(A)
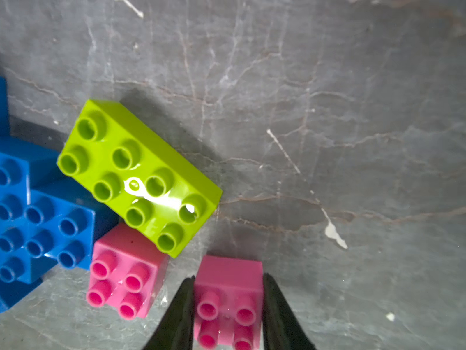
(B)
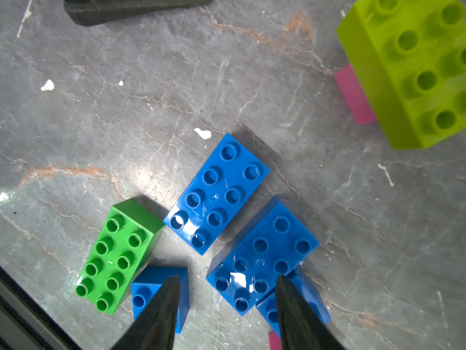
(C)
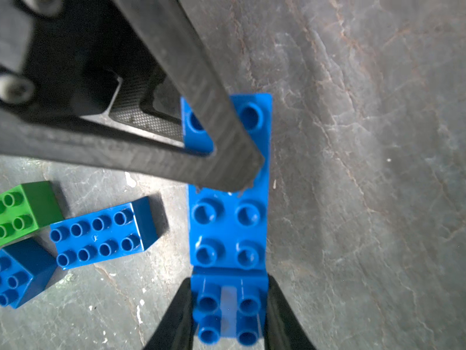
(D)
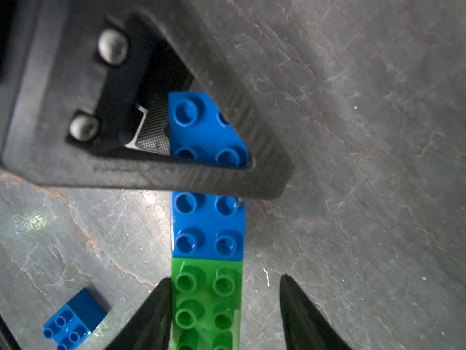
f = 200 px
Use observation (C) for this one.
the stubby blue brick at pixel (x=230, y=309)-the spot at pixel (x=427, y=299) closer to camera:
The stubby blue brick at pixel (x=230, y=309).
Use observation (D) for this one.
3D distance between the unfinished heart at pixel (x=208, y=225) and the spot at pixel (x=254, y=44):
13 centimetres.
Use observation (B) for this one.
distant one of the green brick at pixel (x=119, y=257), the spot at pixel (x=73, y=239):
The spot at pixel (x=73, y=239).
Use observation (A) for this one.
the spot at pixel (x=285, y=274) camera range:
11 centimetres.
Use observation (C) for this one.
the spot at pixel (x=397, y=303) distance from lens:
13 centimetres.
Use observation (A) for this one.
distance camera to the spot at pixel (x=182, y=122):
9 centimetres.
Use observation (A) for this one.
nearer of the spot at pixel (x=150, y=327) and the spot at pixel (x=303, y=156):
The spot at pixel (x=303, y=156).
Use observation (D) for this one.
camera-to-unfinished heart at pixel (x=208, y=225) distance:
8 centimetres.
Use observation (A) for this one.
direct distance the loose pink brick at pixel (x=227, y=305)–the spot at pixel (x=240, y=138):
7 centimetres.
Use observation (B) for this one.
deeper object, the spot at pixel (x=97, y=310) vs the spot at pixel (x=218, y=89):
The spot at pixel (x=97, y=310).
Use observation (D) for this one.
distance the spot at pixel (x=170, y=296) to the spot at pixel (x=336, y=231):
13 centimetres.
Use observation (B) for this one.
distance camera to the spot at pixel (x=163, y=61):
13 centimetres.
